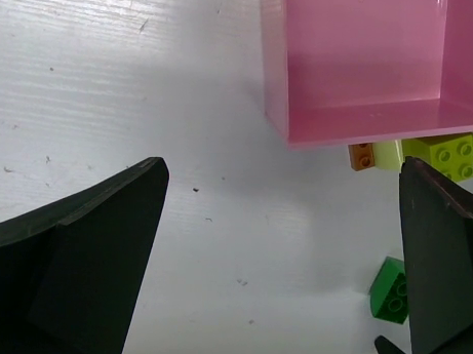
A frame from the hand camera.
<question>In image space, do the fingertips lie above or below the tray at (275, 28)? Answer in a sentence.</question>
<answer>In the picture, the fingertips are below the tray at (275, 28).</answer>
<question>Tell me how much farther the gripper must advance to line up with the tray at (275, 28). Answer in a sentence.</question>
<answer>The tray at (275, 28) lies ahead of the gripper tips, along the gripper axis, by 10.9 centimetres.</answer>
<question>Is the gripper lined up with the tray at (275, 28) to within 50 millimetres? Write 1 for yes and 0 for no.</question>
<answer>1</answer>
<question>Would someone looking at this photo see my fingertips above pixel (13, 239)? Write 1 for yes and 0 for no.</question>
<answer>1.</answer>
